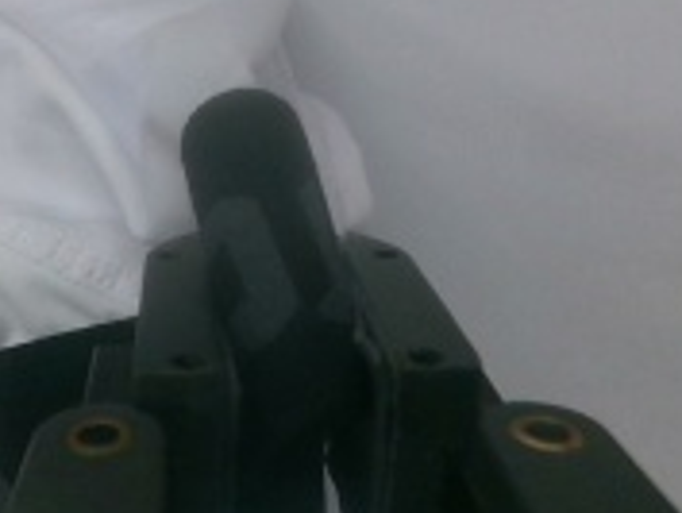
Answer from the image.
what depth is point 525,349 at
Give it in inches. 7.0 inches
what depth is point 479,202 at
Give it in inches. 7.9 inches
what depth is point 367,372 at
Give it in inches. 3.2 inches
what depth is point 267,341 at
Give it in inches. 3.3 inches
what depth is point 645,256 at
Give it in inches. 7.4 inches
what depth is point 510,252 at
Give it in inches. 7.6 inches
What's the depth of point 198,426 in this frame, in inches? 2.9 inches
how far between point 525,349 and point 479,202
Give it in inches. 1.5 inches
